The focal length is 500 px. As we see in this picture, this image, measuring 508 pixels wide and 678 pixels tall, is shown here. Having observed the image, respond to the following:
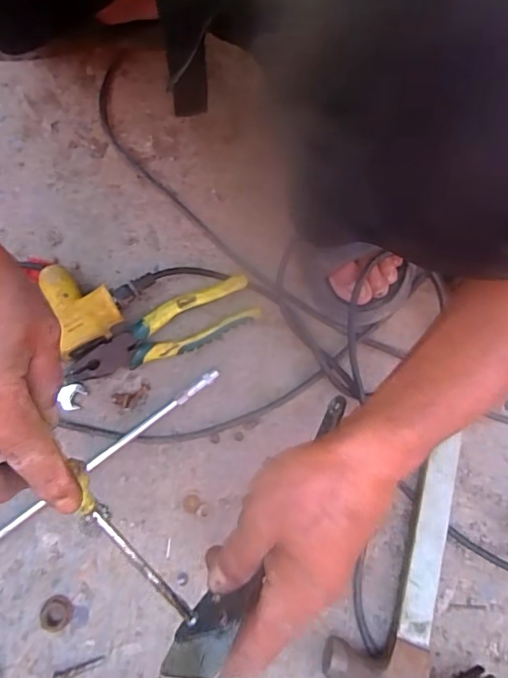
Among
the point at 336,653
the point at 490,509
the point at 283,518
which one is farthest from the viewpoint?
the point at 490,509

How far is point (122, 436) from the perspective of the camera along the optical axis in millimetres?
476

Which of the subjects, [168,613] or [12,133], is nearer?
[168,613]

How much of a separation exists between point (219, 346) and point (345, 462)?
0.245 m

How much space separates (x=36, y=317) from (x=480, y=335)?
0.247 meters

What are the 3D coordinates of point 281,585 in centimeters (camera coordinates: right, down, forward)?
(1.4, 12.7, 28.0)

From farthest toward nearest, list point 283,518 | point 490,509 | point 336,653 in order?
point 490,509
point 336,653
point 283,518

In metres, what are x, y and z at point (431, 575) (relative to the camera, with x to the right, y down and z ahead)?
(0.148, 0.196, 0.456)

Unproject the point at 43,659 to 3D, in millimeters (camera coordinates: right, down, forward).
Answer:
(-175, 261, 441)

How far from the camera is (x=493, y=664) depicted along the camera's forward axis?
47.1cm

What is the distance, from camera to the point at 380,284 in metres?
0.507

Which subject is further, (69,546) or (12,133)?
(12,133)

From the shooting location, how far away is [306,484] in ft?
0.944

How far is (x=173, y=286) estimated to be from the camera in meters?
0.510

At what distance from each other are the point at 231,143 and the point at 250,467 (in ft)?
1.149

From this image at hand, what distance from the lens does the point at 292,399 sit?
19.90 inches

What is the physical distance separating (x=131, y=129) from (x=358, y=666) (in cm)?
55.5

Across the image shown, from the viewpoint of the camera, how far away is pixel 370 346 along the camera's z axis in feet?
1.716

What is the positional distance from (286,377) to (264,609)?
0.829 feet

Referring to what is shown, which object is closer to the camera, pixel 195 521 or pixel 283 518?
pixel 283 518

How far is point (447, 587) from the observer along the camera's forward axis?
1.574 feet

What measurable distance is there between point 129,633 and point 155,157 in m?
0.459

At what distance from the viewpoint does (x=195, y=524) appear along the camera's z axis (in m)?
0.466
